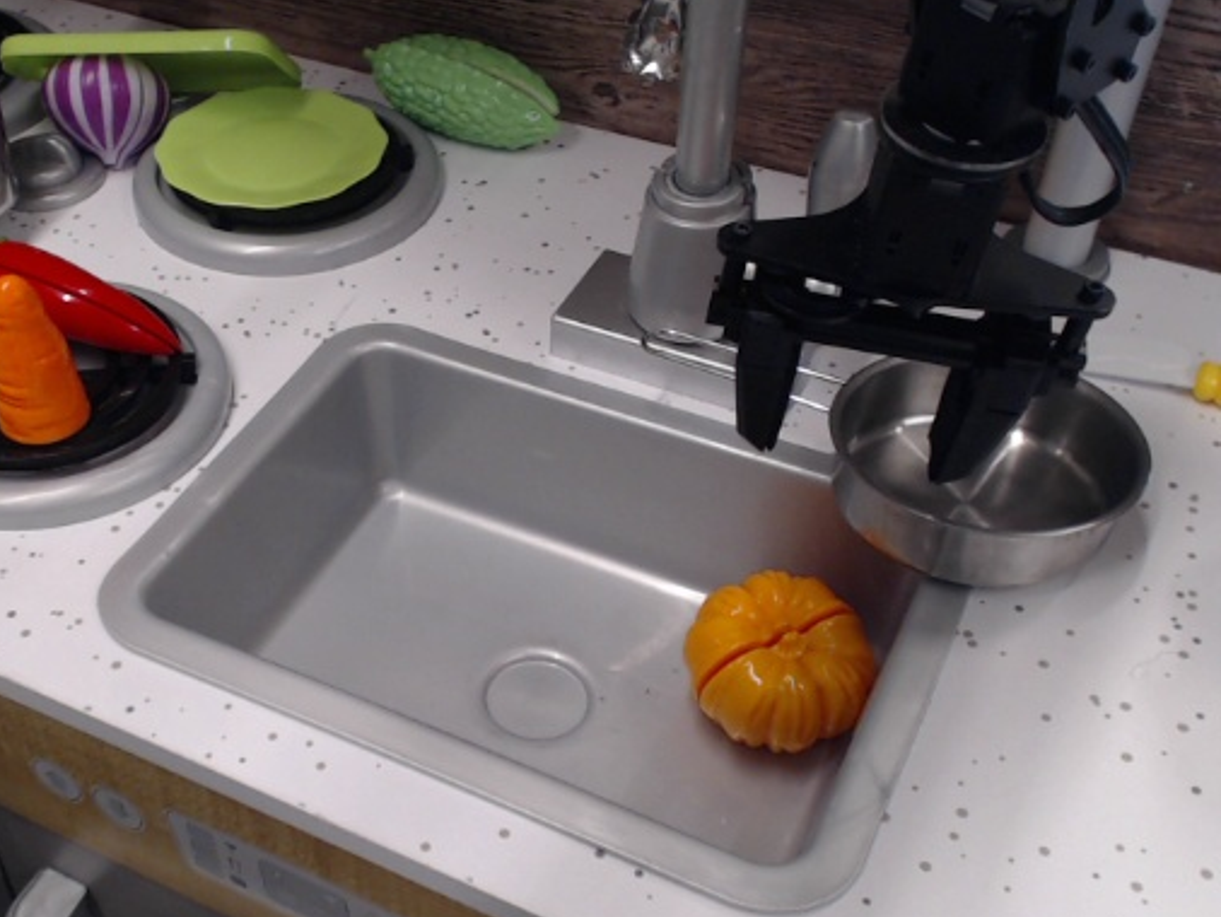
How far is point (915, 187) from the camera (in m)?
0.364
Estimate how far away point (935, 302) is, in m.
0.385
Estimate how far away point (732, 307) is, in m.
0.411
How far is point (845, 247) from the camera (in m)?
0.397
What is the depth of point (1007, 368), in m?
0.393
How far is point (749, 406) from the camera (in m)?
0.424
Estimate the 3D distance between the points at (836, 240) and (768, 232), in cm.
1.8
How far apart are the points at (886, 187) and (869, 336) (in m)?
0.051
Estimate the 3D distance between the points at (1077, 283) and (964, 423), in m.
0.047
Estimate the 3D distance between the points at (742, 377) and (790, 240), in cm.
4.2
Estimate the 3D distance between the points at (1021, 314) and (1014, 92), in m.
0.079
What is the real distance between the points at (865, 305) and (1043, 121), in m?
0.069
